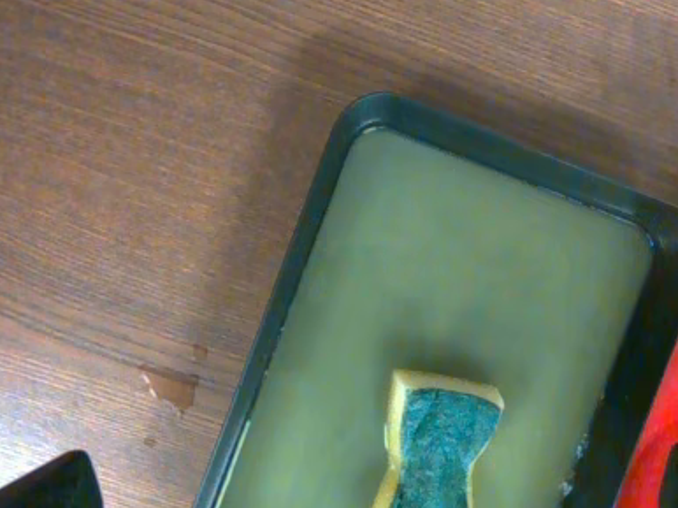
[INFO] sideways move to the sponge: right by 2.9 cm
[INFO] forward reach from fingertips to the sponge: 14.9 cm
